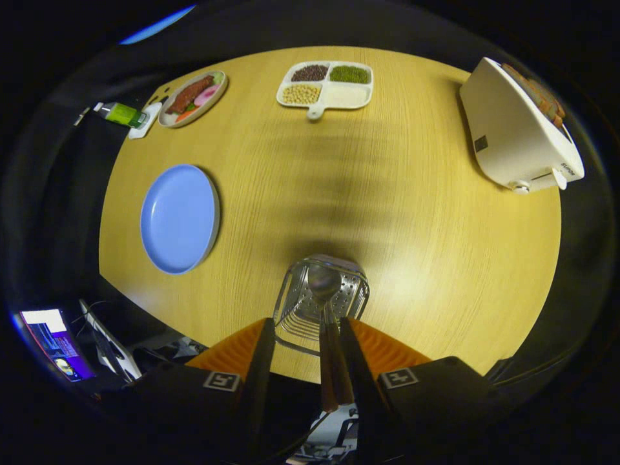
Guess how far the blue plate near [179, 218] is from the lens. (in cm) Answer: 32.6
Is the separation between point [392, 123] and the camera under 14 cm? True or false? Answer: false
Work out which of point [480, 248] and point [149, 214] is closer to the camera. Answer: point [480, 248]
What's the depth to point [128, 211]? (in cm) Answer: 38.7
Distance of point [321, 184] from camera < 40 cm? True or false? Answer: true
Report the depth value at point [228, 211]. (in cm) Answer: 31.0
